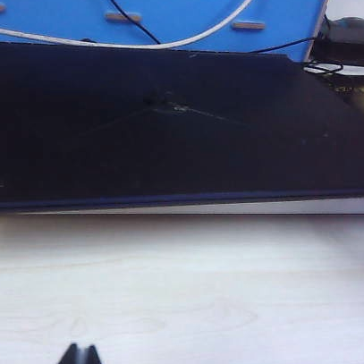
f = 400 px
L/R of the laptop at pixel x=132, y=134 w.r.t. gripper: Right.
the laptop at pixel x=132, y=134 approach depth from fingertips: 21.6cm.
